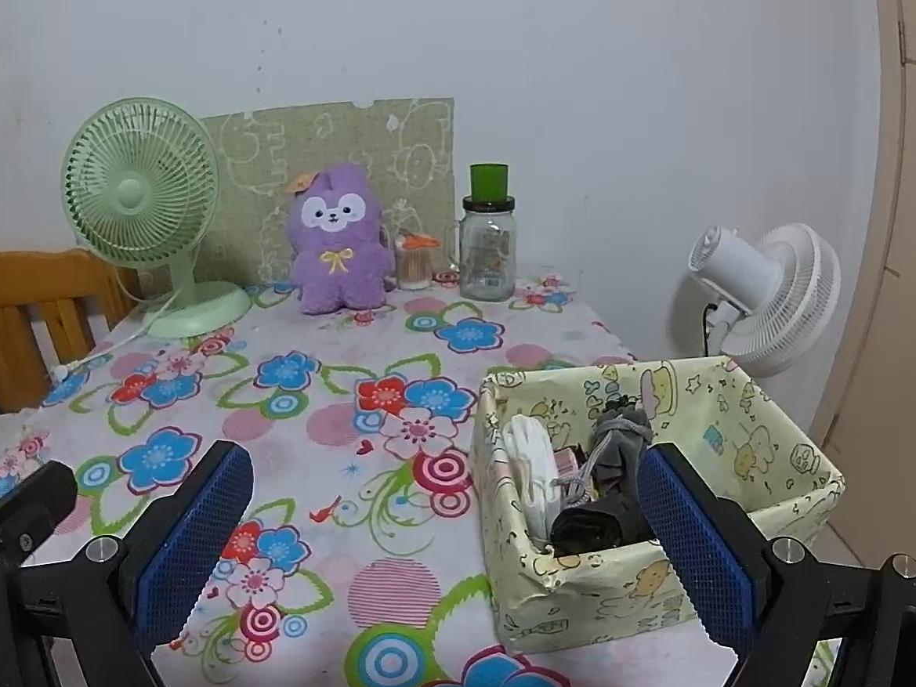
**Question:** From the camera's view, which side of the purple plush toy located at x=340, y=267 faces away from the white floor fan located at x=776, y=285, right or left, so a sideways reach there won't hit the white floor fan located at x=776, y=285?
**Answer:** left

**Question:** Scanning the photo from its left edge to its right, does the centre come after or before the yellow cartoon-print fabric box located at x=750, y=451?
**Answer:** before

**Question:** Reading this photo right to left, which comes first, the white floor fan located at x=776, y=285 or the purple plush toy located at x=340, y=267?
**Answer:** the white floor fan

